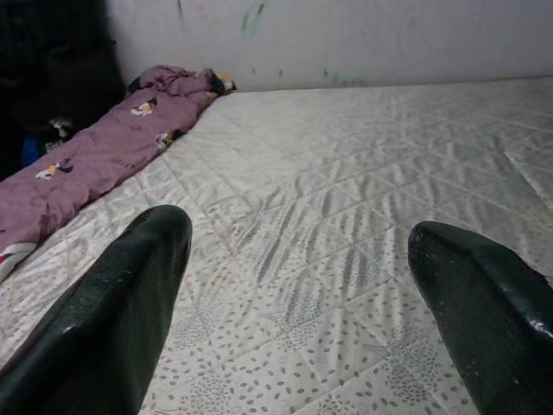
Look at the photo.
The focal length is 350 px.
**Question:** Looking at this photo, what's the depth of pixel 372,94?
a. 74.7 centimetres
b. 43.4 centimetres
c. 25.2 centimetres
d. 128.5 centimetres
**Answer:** d

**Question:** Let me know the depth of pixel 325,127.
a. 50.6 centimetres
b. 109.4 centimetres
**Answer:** b

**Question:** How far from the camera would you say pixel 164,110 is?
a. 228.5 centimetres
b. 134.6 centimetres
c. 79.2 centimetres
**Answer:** b

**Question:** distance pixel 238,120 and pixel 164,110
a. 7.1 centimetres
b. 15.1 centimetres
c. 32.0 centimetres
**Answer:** c

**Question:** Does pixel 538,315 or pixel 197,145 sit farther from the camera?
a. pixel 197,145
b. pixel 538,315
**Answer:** a

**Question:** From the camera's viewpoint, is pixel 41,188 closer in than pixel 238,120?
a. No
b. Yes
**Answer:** b

